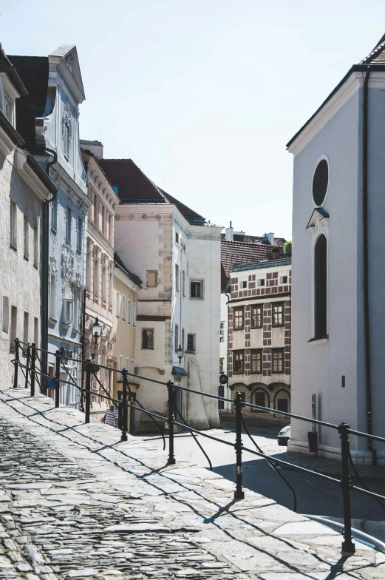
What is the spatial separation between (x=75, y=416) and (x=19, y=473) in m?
5.85

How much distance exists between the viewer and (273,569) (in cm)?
574

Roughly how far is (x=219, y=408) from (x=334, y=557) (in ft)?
226

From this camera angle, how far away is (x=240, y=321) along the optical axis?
233 feet

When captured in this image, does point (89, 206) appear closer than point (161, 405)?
Yes

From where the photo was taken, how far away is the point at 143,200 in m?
53.0

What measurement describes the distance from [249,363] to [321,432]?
43359mm

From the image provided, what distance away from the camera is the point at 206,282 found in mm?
57906

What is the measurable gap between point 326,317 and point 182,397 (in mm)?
27425

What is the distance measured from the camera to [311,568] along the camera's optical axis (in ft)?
19.0

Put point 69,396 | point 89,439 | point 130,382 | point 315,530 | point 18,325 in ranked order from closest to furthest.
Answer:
1. point 315,530
2. point 89,439
3. point 18,325
4. point 69,396
5. point 130,382

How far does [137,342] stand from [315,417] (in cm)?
2420

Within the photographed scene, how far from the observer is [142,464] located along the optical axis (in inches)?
398

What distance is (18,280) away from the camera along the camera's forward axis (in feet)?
78.1

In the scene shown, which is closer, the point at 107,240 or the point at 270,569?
the point at 270,569

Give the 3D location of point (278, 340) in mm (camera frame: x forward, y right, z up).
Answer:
(67688, 6626, -3879)

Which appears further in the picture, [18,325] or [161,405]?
[161,405]

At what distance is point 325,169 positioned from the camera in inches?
1096

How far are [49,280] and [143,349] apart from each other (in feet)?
74.3

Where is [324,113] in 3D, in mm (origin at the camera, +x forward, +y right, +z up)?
(27234, 4056, 5435)

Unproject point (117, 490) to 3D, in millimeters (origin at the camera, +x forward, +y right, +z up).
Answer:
(8312, -702, -1888)

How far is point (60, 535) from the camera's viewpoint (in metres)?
6.47

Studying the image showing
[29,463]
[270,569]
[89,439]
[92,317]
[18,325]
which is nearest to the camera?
[270,569]
